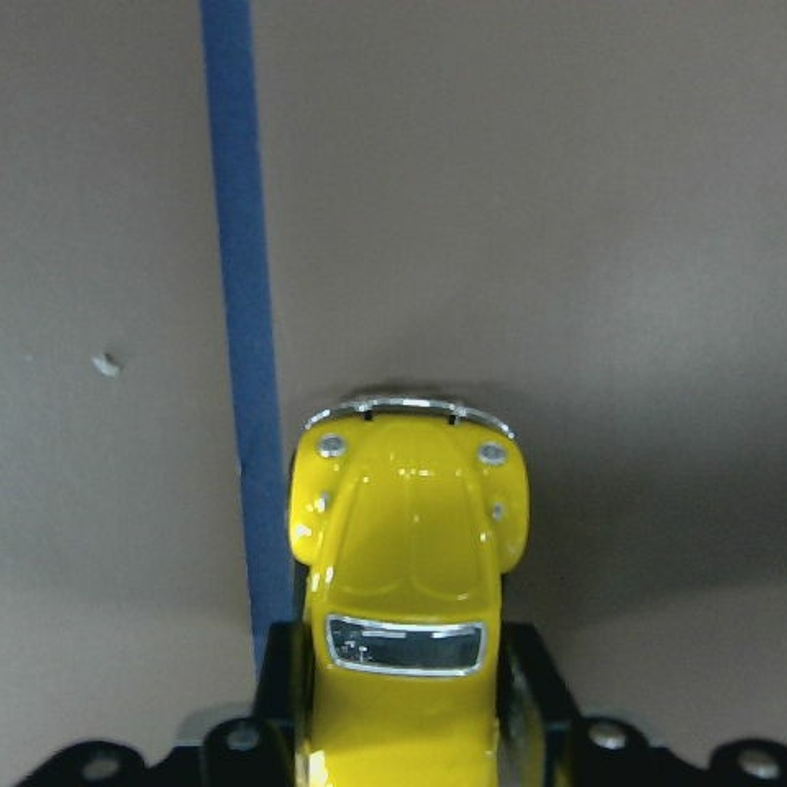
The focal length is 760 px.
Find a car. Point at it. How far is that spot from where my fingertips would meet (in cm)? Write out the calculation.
Where the fingertips would meet: at (401, 669), depth ≈ 16.0 cm
Car: at (409, 487), depth ≈ 13.7 cm
Ahead = object depth - fingertip depth = 13.7 - 16.0 = -2.3 cm
Right of the fingertips ≈ 0.0 cm
Down from the fingertips ≈ -4.1 cm
Distance = √(ahead² + right² + down²) = √((-2.3)² + 0.0² + (-4.1)²) = 4.7 cm
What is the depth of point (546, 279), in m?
0.161
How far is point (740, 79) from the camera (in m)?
0.153
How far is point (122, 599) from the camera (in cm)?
17.6
